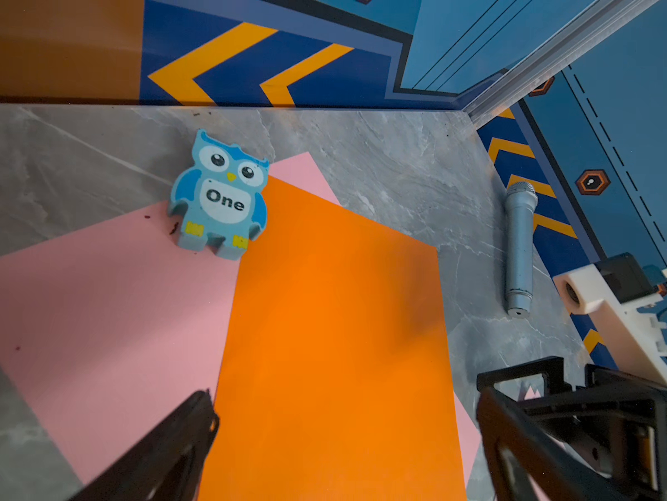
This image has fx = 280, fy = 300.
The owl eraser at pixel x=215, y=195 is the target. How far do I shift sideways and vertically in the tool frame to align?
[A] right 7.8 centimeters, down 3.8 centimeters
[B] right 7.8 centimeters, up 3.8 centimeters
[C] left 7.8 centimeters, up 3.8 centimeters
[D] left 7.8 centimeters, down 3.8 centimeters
[C]
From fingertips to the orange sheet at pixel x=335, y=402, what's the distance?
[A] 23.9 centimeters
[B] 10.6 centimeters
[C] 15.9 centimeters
[B]
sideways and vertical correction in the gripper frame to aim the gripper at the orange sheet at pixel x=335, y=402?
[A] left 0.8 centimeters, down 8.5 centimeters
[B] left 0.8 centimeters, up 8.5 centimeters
[A]
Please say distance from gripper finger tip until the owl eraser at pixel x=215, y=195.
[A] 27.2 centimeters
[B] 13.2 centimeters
[B]
